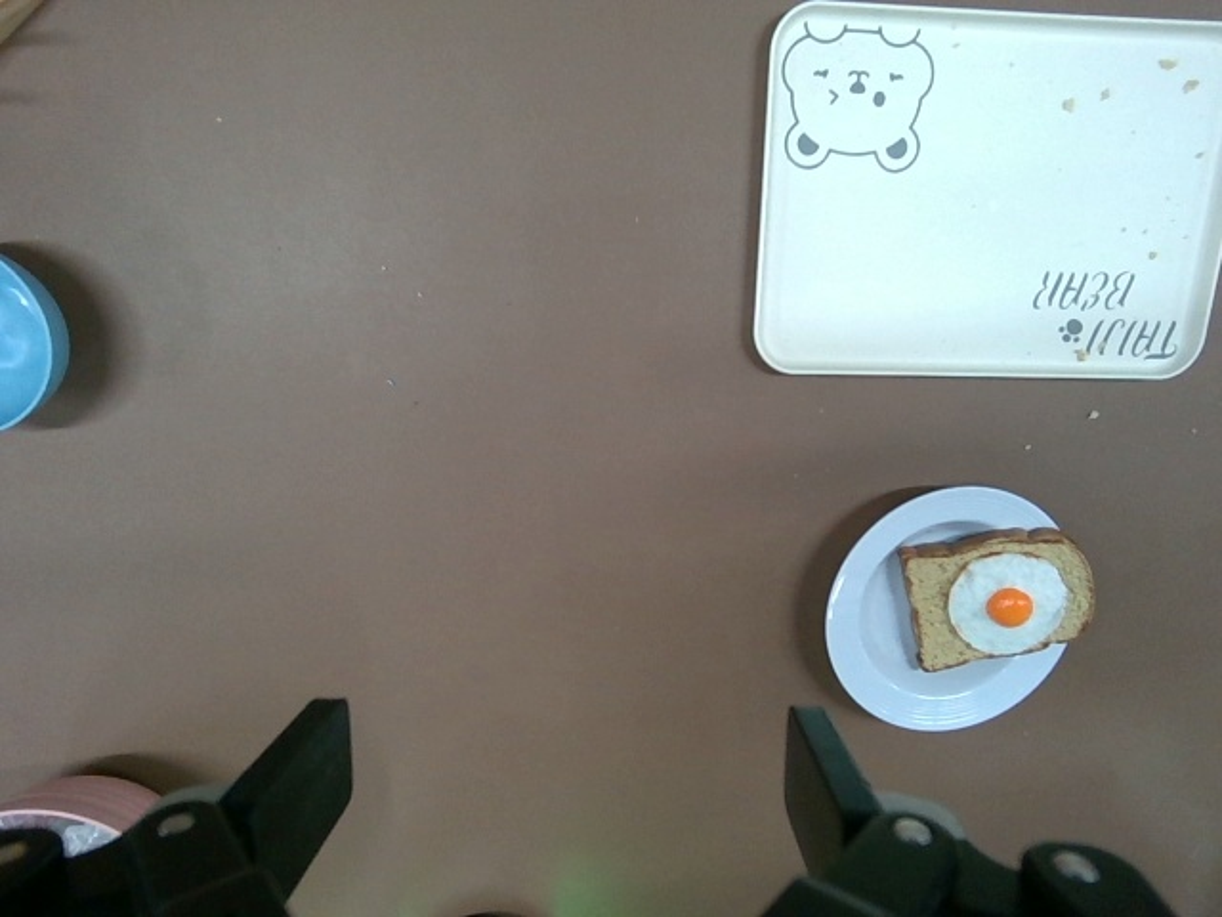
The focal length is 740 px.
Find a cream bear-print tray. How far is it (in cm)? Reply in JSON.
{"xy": [990, 182], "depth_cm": 57.0}
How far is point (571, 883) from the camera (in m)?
0.684
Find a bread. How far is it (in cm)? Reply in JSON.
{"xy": [930, 564], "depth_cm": 59.1}
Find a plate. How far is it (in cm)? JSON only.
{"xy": [871, 644], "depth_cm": 63.2}
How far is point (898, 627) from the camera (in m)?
0.636
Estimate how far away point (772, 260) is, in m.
0.572
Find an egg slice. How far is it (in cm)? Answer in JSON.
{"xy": [1007, 597], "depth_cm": 59.0}
